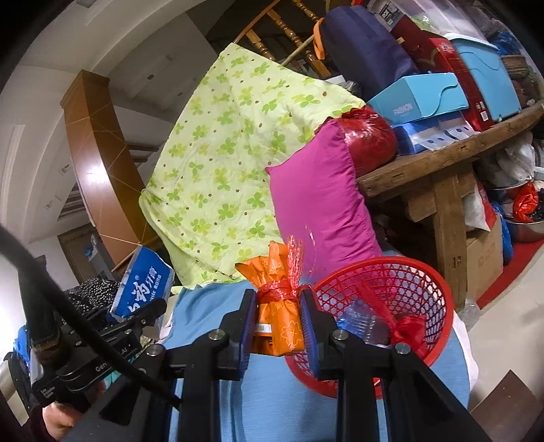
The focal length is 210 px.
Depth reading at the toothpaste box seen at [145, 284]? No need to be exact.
Relative to the camera, the toothpaste box seen at [145, 284] sits at a depth of 20 centimetres.
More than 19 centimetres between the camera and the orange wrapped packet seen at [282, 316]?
nope
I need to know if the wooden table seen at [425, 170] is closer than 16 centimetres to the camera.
nope
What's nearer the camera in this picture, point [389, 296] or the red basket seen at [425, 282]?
Of point [389, 296] and the red basket seen at [425, 282], the one in front from the camera's view is the red basket seen at [425, 282].
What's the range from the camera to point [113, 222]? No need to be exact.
The camera is separated from point [113, 222] by 112 centimetres.
